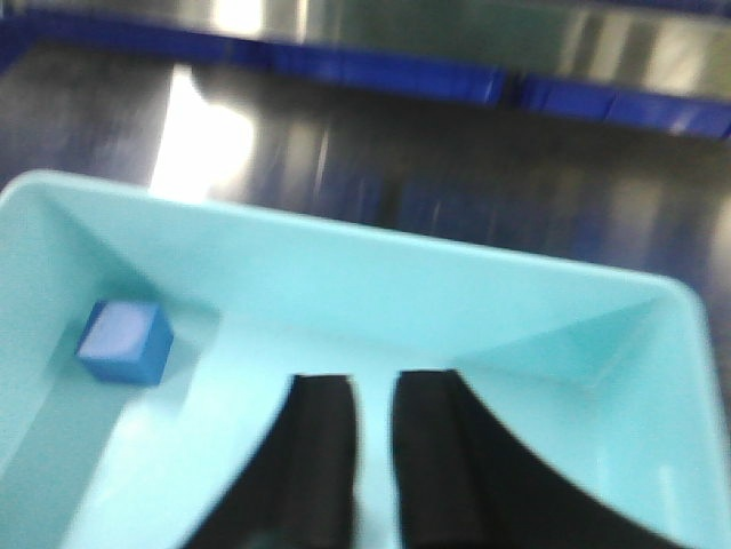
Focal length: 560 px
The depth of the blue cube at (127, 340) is 31 centimeters.
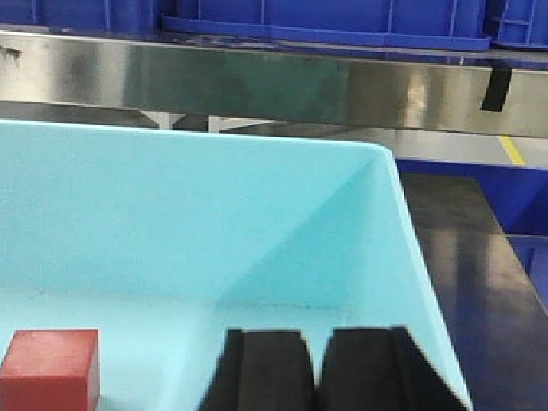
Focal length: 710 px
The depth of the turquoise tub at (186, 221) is 39 centimeters.
